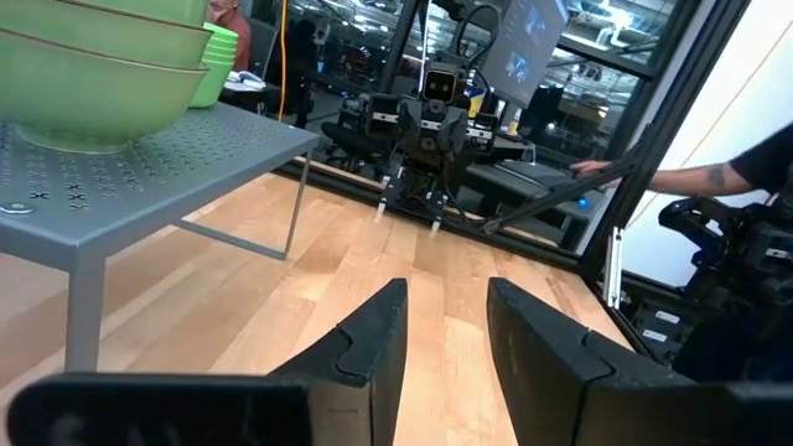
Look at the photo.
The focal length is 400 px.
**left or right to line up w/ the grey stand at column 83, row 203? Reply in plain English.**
Left, no doubt.

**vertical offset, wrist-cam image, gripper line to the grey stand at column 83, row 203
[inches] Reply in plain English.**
0.4 inches up.

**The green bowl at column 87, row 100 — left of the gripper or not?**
yes

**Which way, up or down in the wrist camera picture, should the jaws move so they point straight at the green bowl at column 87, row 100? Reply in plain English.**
Up.

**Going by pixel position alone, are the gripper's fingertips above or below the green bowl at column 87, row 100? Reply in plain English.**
In the photo, the gripper's fingertips are below the green bowl at column 87, row 100.

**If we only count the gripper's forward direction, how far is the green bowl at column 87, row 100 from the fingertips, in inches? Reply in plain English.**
Around 3.6 inches to go.

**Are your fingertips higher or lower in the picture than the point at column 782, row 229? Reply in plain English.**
The fingertips are lower in the picture.

